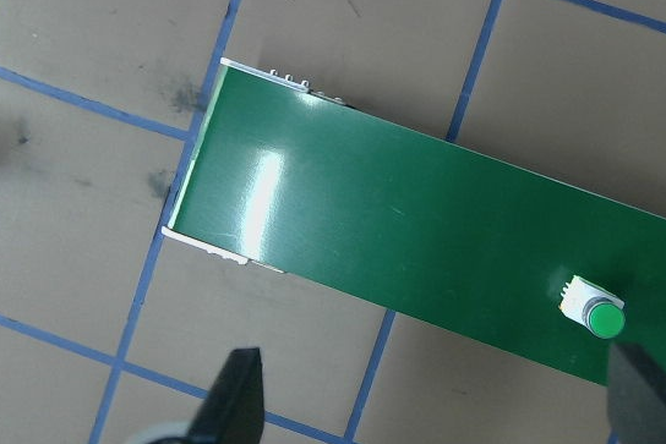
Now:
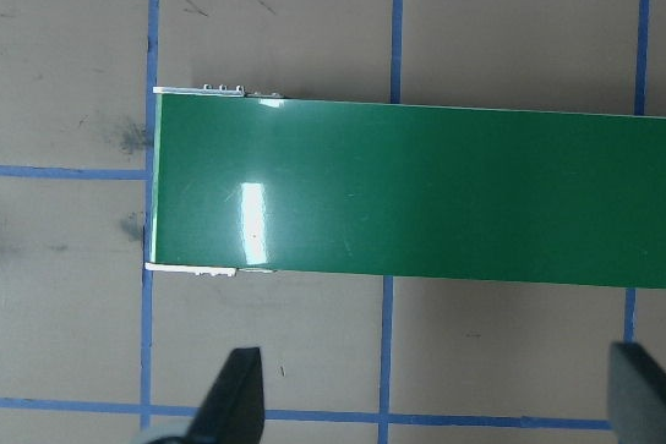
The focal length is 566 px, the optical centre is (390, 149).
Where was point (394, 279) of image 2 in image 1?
[396, 314]
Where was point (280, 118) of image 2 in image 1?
[336, 124]
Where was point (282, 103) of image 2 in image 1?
[342, 110]
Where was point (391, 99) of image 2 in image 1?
[447, 136]
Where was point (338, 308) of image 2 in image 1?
[334, 324]
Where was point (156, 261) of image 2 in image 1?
[173, 227]
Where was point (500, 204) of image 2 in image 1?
[528, 276]
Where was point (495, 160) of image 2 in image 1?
[536, 230]
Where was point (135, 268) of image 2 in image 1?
[149, 225]
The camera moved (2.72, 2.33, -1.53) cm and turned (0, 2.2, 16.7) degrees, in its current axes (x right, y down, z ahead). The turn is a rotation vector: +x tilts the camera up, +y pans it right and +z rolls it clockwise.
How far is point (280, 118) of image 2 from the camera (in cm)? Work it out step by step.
In image 1: (336, 124)
Lens distortion: small
With the camera's turn undone = (336, 124) rotated by (0, -2.2, -16.7) degrees = (309, 144)
Shift in x = 309 - 280 = 29 px
Pixels from centre = 309 - 390 = -81 px
Depth = (focal length * move right - pixels from centre * move ahead) / shift = (566 * 2.72 - (-81) * (-1.53)) / 29 = (1539.52 - 123.93) / 29 = 1415.59 / 29 = 48.8 cm
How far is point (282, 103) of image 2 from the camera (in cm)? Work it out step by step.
In image 1: (342, 110)
Lens distortion: small
With the camera's turn undone = (342, 110) rotated by (0, -2.2, -16.7) degrees = (311, 128)
Shift in x = 311 - 282 = 29 px
Pixels from centre = 311 - 390 = -79 px
Depth = (focal length * move right - pixels from centre * move ahead) / shift = (566 * 2.72 - (-79) * (-1.53)) / 29 = (1539.52 - 120.87) / 29 = 1418.65 / 29 = 48.9 cm
